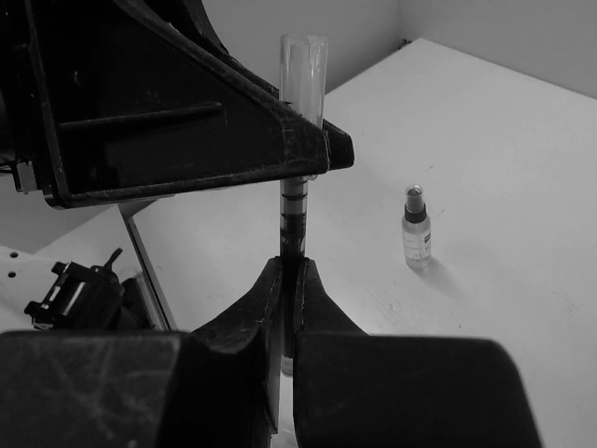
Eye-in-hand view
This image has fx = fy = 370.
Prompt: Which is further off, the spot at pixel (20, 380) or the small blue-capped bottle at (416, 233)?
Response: the small blue-capped bottle at (416, 233)

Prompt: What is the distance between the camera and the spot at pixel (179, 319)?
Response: 50.2 centimeters

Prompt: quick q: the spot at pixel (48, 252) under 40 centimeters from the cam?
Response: no

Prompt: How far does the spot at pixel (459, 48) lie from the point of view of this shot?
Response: 71.2 centimeters

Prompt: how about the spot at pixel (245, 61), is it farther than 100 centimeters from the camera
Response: no

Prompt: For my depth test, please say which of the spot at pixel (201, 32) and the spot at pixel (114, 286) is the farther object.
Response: the spot at pixel (114, 286)

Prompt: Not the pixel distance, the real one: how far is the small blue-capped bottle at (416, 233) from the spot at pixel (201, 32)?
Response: 31.1 centimeters

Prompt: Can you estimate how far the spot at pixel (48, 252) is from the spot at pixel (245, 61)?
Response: 49.9 centimeters

